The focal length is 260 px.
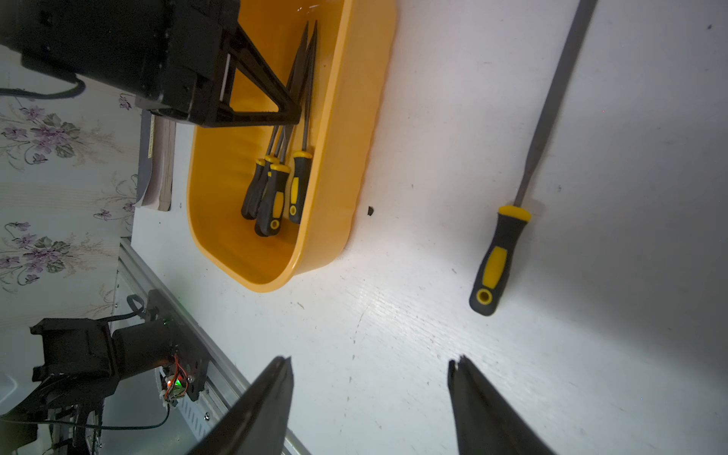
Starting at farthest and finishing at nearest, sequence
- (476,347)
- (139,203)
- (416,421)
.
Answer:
(139,203) → (416,421) → (476,347)

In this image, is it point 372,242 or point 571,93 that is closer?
point 571,93

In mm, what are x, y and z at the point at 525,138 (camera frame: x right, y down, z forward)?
(93, -47, 147)

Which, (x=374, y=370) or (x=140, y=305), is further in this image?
(x=140, y=305)

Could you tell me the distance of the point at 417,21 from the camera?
18.4 centimetres

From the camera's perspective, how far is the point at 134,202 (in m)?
0.546

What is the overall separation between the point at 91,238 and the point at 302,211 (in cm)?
57.2

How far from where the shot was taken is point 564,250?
5.37 inches

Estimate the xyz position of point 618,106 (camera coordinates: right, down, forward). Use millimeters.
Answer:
(126, -55, 126)

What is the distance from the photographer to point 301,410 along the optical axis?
243mm

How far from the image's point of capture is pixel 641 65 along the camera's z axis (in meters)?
0.122

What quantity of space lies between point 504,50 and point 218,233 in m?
0.257

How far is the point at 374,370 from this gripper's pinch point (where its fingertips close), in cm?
11.9

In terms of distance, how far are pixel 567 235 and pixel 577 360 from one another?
0.061 m

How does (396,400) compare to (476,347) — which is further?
(396,400)

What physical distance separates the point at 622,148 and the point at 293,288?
0.821 feet

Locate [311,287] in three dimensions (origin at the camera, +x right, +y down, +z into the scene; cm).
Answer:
(-4.9, 5.3, 23.8)

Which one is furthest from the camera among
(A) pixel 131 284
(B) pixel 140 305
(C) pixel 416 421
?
(A) pixel 131 284

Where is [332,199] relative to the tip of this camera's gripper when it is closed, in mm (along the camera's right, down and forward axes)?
(-22, -67, 76)

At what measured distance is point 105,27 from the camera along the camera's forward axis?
126 millimetres

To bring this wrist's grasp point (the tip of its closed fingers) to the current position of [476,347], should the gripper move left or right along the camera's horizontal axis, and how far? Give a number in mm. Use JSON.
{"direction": "right", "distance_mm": 70}

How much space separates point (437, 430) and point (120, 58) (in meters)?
0.280

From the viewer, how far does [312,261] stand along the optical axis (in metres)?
0.176

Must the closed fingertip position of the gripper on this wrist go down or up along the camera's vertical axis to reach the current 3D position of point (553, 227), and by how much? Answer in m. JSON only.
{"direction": "up", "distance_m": 0.050}

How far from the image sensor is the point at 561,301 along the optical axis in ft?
0.449

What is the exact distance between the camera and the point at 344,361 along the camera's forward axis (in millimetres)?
217
